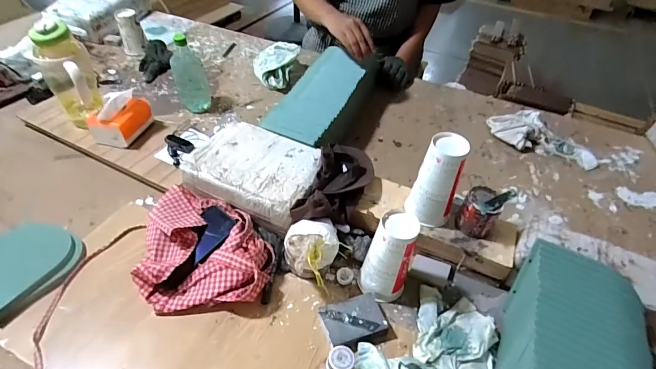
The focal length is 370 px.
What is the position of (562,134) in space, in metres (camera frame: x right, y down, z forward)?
(0.714, -0.152, 1.134)

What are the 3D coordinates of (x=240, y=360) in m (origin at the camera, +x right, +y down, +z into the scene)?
(-0.135, 0.271, 0.576)

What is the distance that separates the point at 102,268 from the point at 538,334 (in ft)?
2.351

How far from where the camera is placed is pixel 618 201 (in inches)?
36.05

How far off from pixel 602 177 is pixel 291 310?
875 millimetres

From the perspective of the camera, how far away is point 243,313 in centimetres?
63.5

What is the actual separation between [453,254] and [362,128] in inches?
18.17

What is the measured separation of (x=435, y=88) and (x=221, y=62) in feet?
2.404

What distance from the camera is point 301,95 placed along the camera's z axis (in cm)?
98.6

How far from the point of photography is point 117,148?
0.881m

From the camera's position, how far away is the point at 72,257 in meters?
0.681

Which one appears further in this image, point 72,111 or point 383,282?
point 72,111

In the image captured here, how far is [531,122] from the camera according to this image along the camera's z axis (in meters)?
1.036

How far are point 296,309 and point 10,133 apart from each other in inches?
34.30

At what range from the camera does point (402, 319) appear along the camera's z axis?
0.655 metres

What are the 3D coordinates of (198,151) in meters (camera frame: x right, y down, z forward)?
(-0.274, -0.069, 0.791)

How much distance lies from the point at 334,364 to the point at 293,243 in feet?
0.821

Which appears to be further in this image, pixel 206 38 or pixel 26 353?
pixel 206 38

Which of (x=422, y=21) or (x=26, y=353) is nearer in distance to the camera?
(x=26, y=353)

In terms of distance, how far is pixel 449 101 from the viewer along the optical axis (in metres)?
1.187

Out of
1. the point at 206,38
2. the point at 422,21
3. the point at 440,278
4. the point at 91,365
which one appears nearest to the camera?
the point at 91,365

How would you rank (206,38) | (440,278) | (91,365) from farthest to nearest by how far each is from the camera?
1. (206,38)
2. (440,278)
3. (91,365)

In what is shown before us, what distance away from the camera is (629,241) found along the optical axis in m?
0.822
